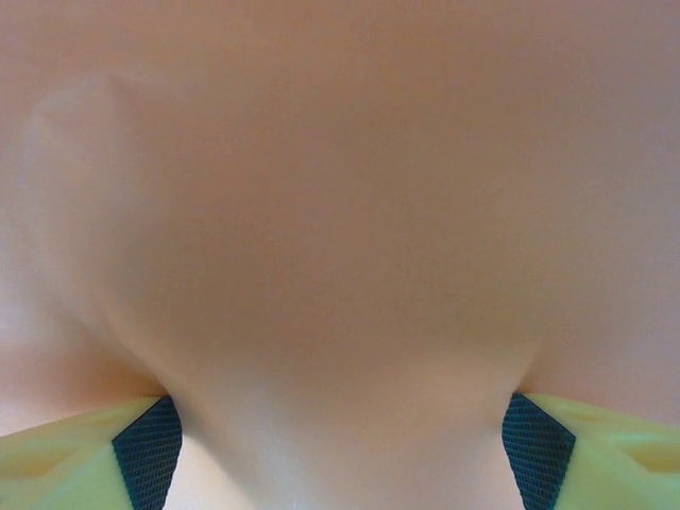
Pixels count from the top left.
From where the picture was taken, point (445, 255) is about 0.067 m away.
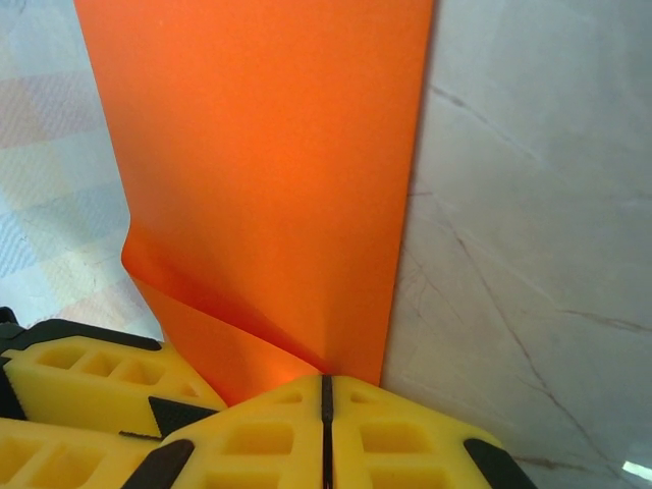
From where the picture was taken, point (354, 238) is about 0.071 m away.
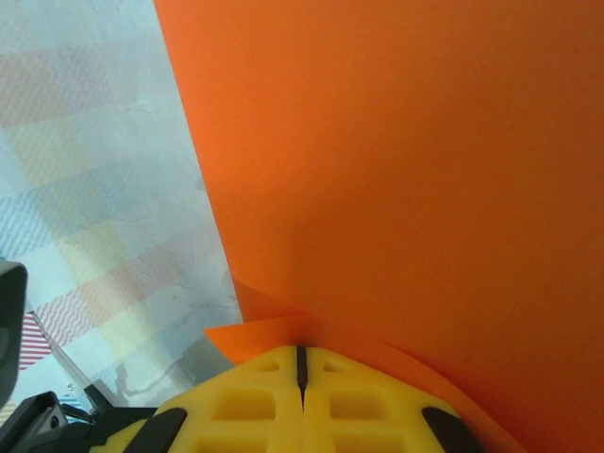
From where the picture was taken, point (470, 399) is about 0.063 m away.
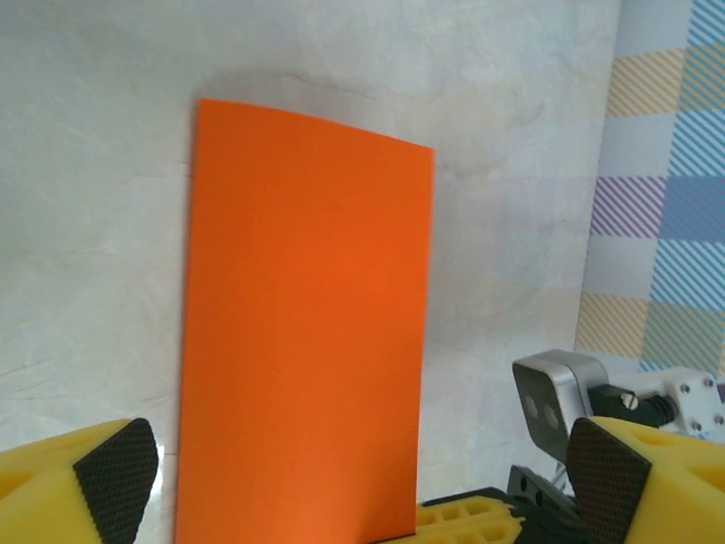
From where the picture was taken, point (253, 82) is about 0.179 m away.
